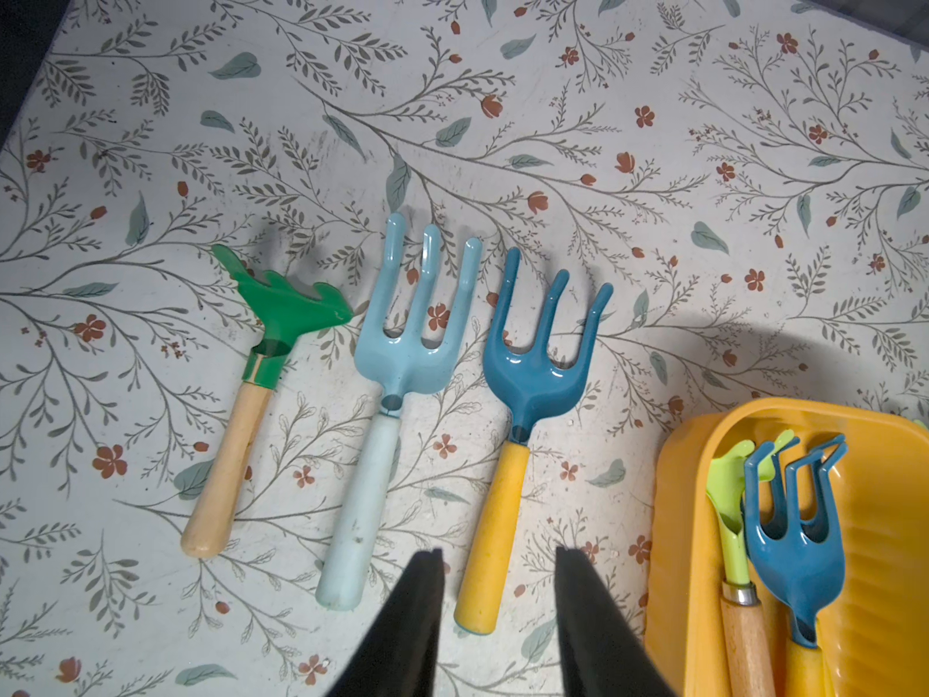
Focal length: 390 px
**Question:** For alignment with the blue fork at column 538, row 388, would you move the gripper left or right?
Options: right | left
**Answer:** right

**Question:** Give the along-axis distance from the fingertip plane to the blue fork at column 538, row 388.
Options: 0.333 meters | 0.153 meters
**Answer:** 0.153 meters

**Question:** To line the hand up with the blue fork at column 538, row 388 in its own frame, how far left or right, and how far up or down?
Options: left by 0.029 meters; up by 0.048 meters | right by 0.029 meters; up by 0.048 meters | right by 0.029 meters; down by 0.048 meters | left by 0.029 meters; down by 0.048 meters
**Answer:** right by 0.029 meters; down by 0.048 meters

